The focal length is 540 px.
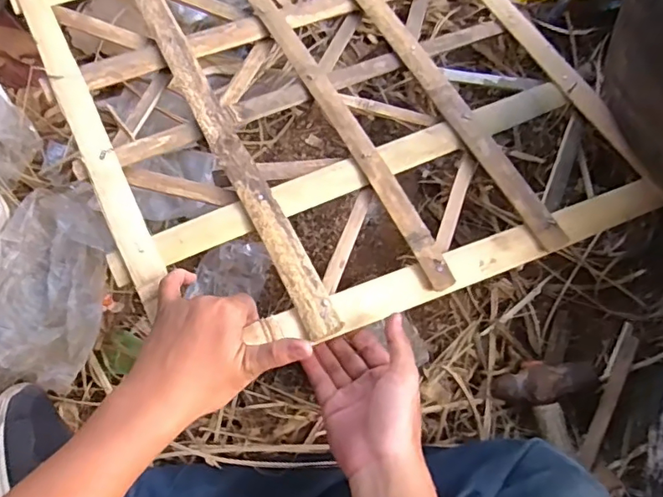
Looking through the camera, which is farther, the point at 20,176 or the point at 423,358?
the point at 20,176

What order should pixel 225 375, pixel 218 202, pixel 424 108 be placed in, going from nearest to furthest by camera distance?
pixel 225 375 → pixel 218 202 → pixel 424 108

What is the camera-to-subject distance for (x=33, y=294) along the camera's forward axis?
0.54 m

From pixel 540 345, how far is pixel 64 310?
1.620 ft

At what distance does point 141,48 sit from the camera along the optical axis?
22.60 inches

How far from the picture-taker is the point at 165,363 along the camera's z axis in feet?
1.21

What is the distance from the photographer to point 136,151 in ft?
1.68

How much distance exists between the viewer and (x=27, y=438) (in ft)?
1.51

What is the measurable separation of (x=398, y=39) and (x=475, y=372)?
0.37 m

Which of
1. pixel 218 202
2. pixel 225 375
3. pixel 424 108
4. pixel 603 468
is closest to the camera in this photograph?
pixel 225 375

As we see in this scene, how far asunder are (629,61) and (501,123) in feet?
0.39

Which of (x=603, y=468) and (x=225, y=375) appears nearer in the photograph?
(x=225, y=375)

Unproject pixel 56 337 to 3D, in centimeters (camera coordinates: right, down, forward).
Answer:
(-27.7, 8.9, 51.9)

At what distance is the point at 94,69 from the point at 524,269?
50.2 cm

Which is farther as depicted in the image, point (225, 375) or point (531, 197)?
point (531, 197)

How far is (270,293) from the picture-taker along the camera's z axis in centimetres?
57.5

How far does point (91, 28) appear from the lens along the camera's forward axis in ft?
1.96

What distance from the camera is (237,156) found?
0.51 metres

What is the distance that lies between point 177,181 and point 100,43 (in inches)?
10.47

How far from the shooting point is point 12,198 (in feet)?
1.91

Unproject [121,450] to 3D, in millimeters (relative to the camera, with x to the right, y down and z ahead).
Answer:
(-135, 129, 333)

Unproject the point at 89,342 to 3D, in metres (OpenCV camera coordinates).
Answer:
(-0.246, 0.095, 0.525)

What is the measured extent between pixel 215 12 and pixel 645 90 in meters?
0.46
